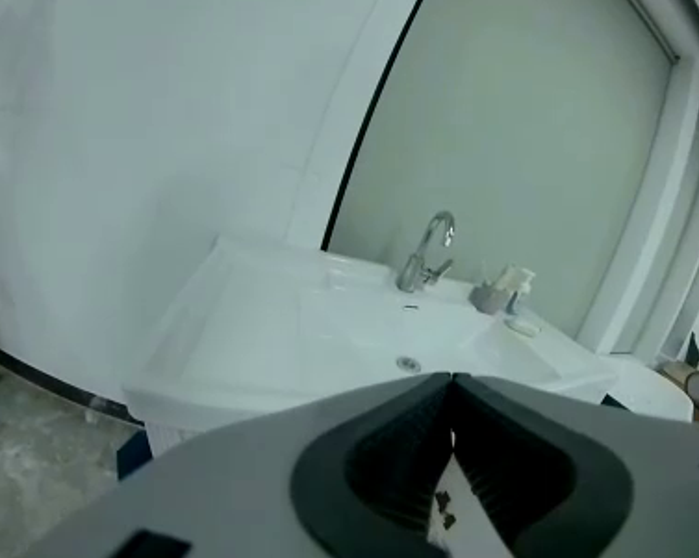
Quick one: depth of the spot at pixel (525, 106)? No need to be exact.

791 mm

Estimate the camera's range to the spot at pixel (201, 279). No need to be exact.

543 mm

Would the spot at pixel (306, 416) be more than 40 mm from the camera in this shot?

yes

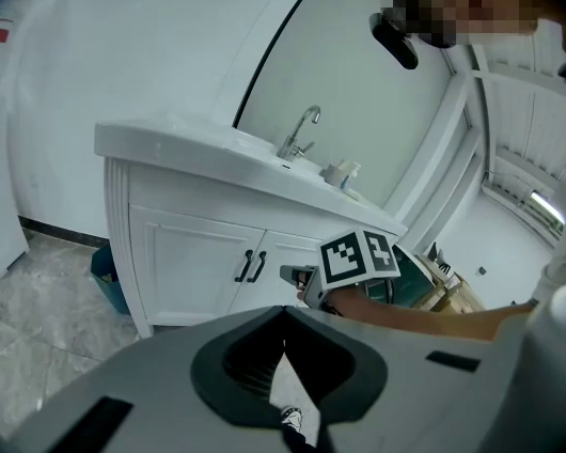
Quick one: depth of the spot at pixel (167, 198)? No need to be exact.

251 mm

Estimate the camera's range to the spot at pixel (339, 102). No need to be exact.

813 mm

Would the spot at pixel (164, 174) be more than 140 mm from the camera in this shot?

yes

